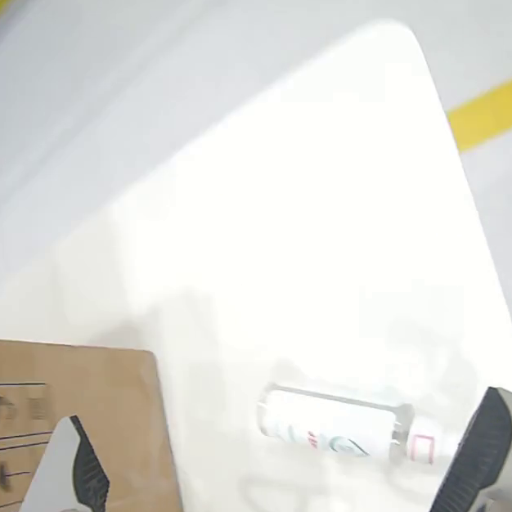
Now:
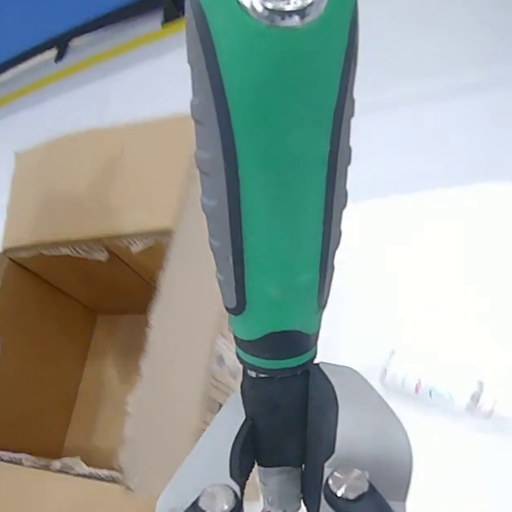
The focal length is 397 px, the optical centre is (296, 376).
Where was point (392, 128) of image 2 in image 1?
out of view
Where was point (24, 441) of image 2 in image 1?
out of view
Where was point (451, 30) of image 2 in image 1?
out of view
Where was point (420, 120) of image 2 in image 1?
out of view
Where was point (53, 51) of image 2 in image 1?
out of view
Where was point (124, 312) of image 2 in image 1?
out of view
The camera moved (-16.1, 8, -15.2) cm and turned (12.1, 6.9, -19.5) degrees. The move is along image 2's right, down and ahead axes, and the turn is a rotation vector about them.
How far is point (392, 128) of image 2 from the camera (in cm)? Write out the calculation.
Same point in image 1: out of view, so can't triangulate
Depth ≈ 130.9 cm
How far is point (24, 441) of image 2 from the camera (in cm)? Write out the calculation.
Same point in image 1: out of view, so can't triangulate
Depth ≈ 47.1 cm
